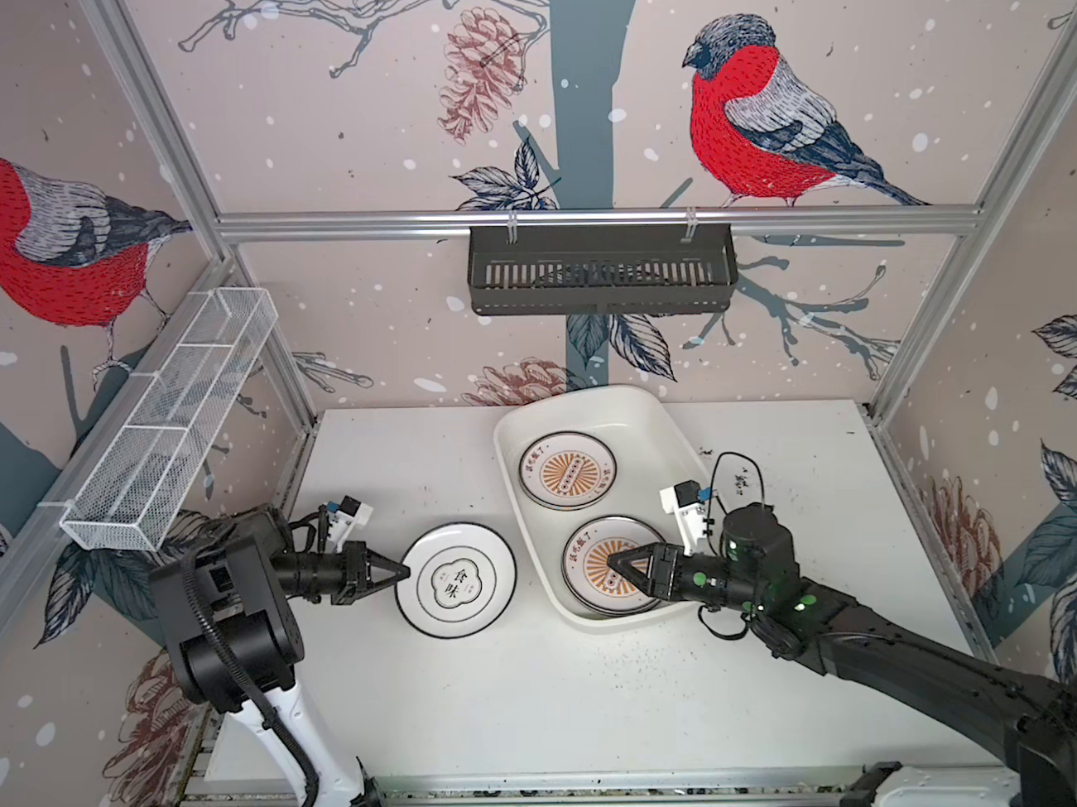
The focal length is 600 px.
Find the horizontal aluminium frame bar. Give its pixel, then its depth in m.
(914, 222), 0.941 m
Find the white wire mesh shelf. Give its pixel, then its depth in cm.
(126, 502), 70.9 cm
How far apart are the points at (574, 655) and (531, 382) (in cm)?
56.2
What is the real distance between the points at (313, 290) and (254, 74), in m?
0.336
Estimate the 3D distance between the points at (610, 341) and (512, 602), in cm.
56.0
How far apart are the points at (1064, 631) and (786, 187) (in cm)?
74.5
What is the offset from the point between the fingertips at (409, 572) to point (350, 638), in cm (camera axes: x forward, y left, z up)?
-2.0, 8.0, -9.3
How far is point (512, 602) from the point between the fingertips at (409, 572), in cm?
16.6
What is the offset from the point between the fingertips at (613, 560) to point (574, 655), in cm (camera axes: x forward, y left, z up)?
12.4, 4.8, -16.4
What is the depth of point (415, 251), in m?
1.013
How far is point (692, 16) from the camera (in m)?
0.777
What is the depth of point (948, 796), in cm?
55.7
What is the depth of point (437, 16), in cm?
76.9
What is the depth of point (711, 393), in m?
1.251
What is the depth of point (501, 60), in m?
0.809
